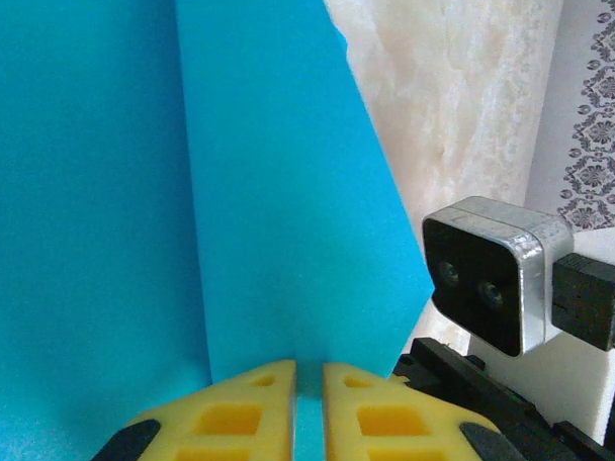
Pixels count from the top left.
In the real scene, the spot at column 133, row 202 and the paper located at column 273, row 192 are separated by 0.028 m, point to point.
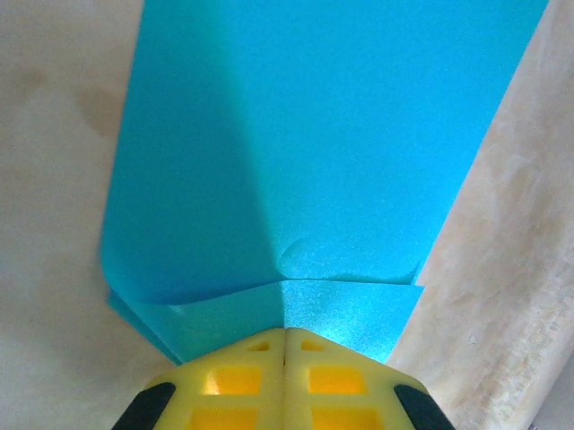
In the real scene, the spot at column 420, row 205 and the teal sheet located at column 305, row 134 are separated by 0.054 m, point to point.
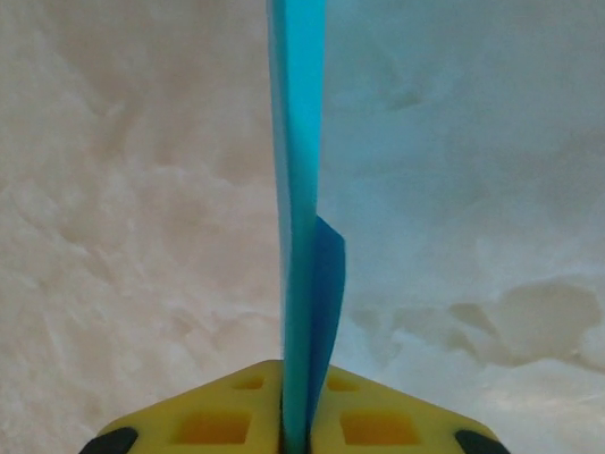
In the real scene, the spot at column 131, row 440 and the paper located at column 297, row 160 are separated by 0.044 m, point to point.
